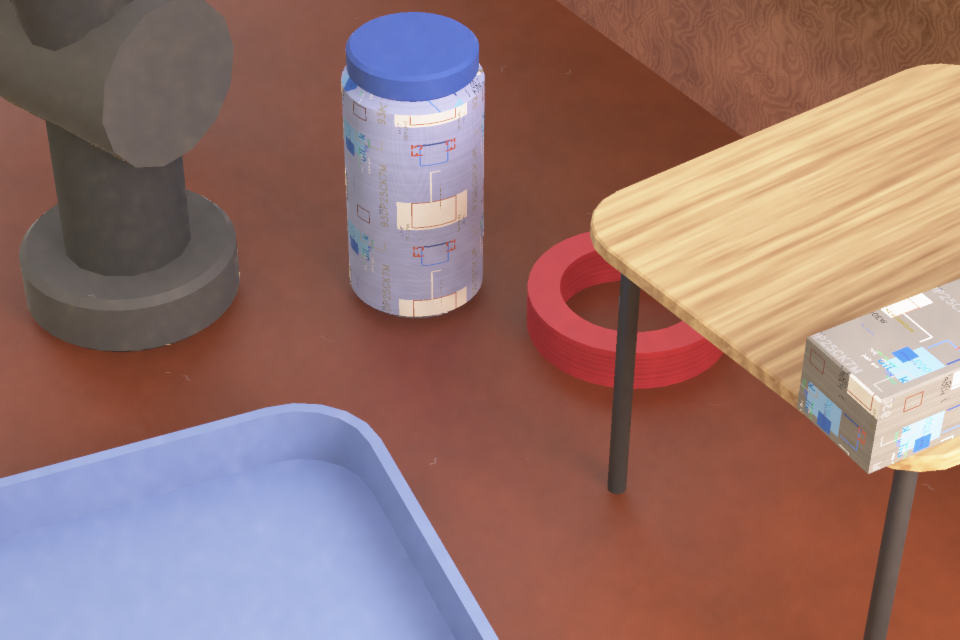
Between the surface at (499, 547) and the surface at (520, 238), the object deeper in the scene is the surface at (520, 238).
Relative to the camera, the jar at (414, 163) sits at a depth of 1002 mm.
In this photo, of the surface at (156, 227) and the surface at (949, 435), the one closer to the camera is the surface at (949, 435).
